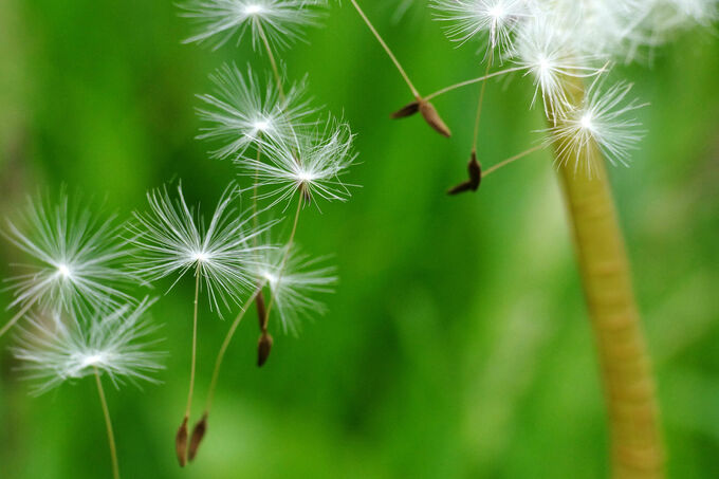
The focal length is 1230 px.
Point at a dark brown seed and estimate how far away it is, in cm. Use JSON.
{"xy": [198, 436], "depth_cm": 9.1}
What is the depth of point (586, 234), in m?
0.097
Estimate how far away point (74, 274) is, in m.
0.098
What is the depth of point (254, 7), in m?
0.097
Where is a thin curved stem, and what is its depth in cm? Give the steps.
Pixel: (194, 343)
Opposite edges: (188, 417), (198, 263)
Size in the image = sqrt((198 - 188)^2 + (417 - 263)^2) = 154 px
True size ≈ 1.1 cm
Depth = focal length * true size / size in the image = 1230 * 1.1 / 154 = 8.8 cm
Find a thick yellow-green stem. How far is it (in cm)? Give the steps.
Pixel: (613, 316)
Opposite edges: (575, 81), (642, 478)
Size in the image = sqrt((642 - 575)^2 + (478 - 81)^2) = 403 px
True size ≈ 3.2 cm
Depth = focal length * true size / size in the image = 1230 * 3.2 / 403 = 9.8 cm
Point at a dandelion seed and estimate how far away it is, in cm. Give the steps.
Pixel: (89, 347)
Opposite edges: (14, 353), (155, 341)
Size in the image = sqrt((155 - 14)^2 + (353 - 341)^2) = 142 px
True size ≈ 1.1 cm
Depth = focal length * true size / size in the image = 1230 * 1.1 / 142 = 9.5 cm
